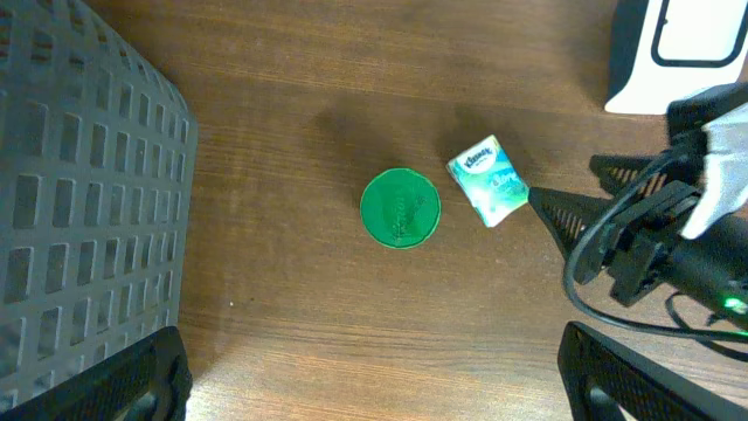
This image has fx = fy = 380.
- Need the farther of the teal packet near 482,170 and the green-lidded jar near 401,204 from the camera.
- The teal packet
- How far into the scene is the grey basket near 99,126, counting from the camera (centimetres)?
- 24cm
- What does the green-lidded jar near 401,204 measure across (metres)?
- 0.06m
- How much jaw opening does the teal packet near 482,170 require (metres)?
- 0.05m
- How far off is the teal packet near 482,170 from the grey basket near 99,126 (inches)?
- 12in
